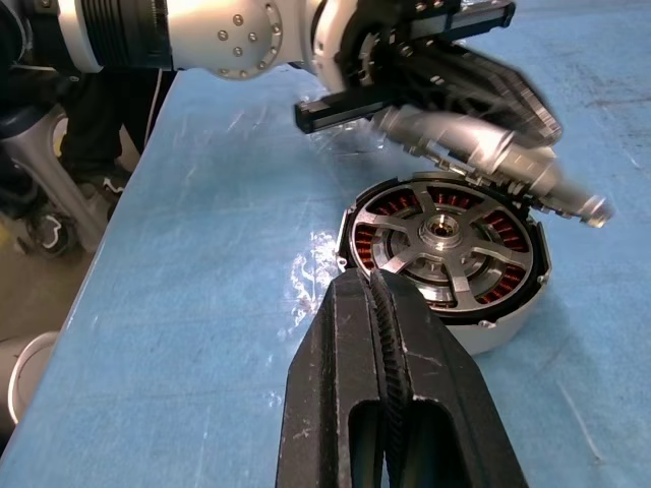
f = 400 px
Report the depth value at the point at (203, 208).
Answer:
25.3 centimeters.
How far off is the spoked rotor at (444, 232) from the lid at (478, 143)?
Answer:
4.4 centimeters.
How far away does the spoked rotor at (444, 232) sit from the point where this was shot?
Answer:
17.0 centimeters.
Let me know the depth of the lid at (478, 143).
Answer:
13.8 centimeters.
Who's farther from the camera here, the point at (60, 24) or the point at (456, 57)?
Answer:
The point at (60, 24).
